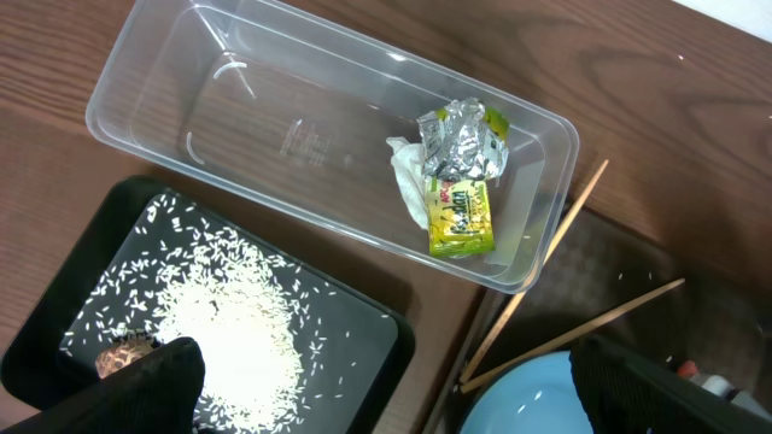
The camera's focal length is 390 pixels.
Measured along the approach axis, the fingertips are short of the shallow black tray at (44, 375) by 6.0 inches.
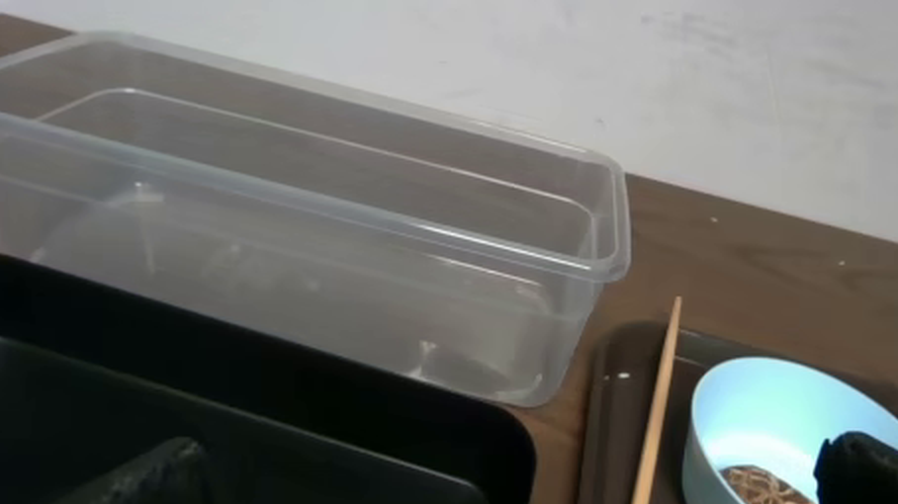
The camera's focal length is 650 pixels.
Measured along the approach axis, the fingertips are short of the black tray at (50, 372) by 6.1 inches.
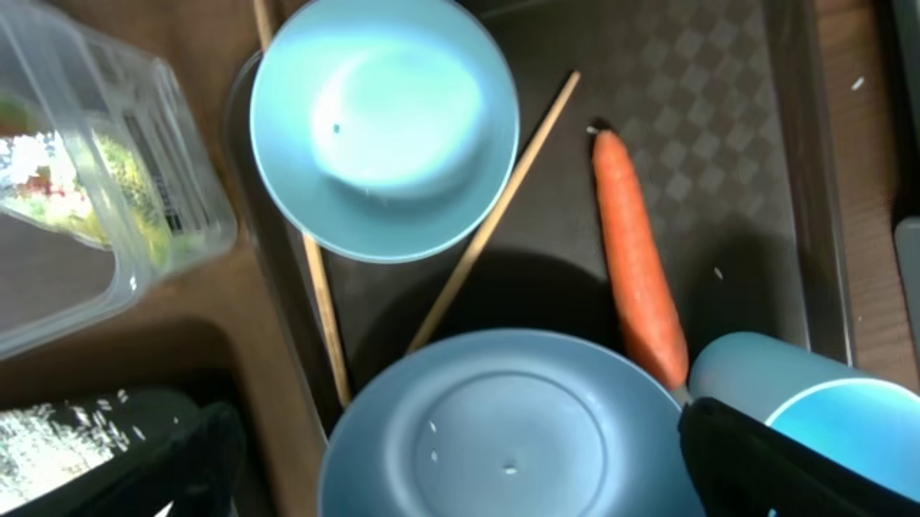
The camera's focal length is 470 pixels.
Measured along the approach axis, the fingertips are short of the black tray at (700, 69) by 7.3 inches.
